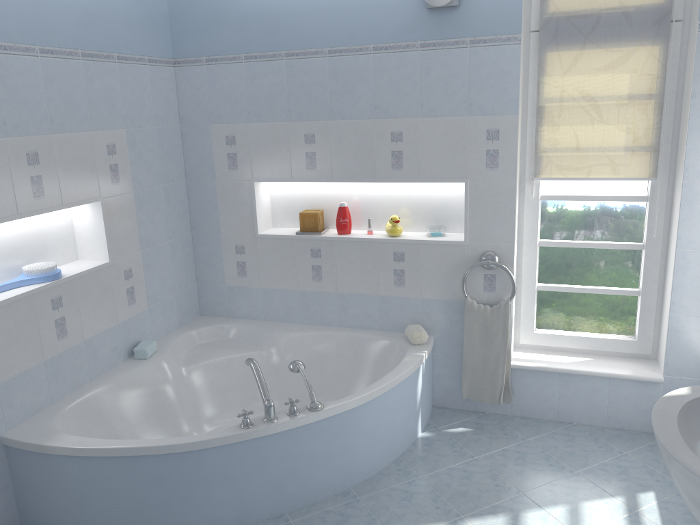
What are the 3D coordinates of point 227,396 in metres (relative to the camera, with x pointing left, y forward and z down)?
(0.70, 3.49, 0.77)

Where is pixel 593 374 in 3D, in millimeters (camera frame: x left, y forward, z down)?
(-1287, 3201, 590)

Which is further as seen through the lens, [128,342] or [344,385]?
[344,385]

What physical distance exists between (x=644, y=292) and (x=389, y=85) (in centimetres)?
175

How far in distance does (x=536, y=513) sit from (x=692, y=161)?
5.79 ft

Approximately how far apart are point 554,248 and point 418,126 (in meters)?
1.01

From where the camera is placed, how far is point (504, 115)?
306 cm

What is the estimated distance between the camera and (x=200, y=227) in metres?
3.81

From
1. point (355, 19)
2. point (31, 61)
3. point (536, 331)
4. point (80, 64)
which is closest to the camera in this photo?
point (31, 61)

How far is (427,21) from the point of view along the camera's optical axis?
121 inches

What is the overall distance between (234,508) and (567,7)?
111 inches

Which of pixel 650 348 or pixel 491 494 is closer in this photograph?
pixel 491 494

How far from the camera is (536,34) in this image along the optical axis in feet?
10.1

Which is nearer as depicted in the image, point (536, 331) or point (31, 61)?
point (31, 61)

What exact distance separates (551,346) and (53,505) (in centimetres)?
263

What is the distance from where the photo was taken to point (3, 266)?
2763 mm

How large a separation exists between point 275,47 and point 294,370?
1782 mm

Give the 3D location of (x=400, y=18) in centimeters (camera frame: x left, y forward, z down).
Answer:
(-26, 311, -125)

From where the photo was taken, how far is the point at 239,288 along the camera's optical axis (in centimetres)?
383

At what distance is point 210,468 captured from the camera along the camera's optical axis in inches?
99.1

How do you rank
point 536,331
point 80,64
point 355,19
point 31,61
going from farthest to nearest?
point 536,331 > point 355,19 > point 80,64 > point 31,61

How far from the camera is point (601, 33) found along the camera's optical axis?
2980 mm

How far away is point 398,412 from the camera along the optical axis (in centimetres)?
304
